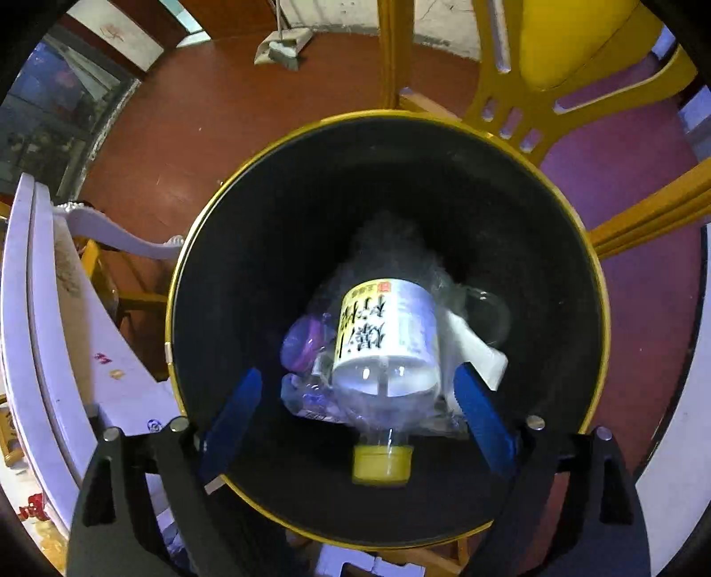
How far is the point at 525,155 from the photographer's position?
0.242 m

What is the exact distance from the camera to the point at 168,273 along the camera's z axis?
946mm

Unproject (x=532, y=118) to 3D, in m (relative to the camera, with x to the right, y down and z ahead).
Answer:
(0.176, -0.180, 0.193)

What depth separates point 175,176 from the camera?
3.347ft

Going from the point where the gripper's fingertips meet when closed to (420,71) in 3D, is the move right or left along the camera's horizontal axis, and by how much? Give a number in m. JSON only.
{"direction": "right", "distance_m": 0.241}

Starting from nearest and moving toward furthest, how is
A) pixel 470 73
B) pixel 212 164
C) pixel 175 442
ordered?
pixel 175 442 < pixel 470 73 < pixel 212 164

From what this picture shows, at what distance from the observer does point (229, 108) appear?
98.0 cm

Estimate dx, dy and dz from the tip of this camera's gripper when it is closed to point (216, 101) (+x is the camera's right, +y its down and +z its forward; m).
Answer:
(-0.750, -1.041, 0.876)

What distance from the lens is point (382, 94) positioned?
333 millimetres

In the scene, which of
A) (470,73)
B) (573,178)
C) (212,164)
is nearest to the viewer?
(573,178)

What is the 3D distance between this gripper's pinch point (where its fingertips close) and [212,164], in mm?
1228

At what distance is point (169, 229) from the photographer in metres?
1.012

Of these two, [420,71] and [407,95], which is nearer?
[407,95]

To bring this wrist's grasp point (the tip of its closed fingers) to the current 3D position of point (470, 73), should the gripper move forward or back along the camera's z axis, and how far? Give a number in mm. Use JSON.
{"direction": "forward", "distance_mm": 639}

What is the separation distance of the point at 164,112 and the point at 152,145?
27.6 centimetres

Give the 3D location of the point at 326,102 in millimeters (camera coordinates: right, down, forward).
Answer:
(-131, -760, 879)

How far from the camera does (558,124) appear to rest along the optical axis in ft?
0.566

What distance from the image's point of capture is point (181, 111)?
1.060m

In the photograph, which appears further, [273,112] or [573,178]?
[273,112]

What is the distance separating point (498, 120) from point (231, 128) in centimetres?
117.4

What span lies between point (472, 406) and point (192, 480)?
0.341ft

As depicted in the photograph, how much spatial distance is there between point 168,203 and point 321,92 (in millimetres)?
870

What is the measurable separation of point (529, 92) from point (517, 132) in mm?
58

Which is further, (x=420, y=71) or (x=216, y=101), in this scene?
(x=216, y=101)

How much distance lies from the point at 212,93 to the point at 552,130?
1600mm

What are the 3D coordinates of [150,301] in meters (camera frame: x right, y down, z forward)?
(-0.697, 0.025, 0.712)

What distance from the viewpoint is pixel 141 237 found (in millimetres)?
1059
